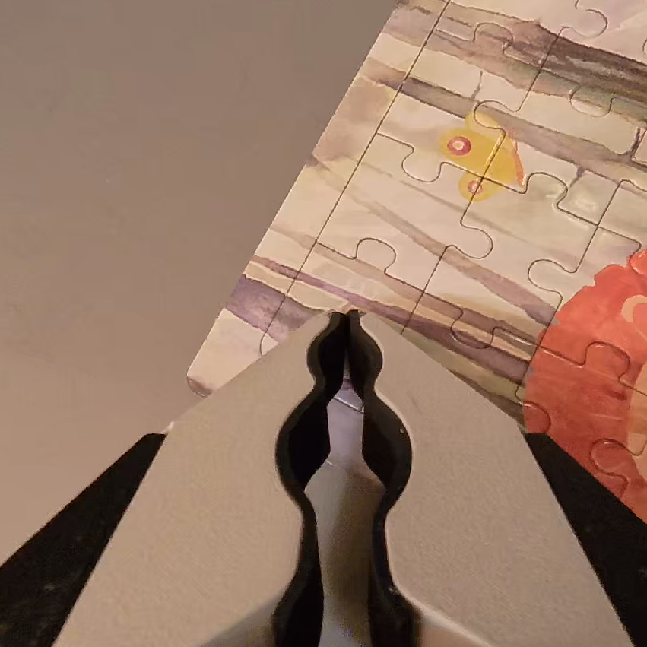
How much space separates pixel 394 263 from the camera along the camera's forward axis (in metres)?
0.159

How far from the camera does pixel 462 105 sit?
168 mm

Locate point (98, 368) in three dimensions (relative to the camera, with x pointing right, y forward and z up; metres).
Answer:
(-0.059, 0.164, -0.013)

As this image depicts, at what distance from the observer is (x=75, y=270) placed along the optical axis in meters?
0.173

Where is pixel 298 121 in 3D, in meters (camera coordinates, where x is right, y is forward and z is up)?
(-0.006, 0.175, 0.054)

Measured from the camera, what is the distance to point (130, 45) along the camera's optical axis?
0.627 feet

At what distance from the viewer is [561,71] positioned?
0.166m

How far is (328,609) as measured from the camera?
13.6cm

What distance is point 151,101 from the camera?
0.606ft

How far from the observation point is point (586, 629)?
2.50 inches

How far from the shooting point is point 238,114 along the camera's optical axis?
17.9 cm
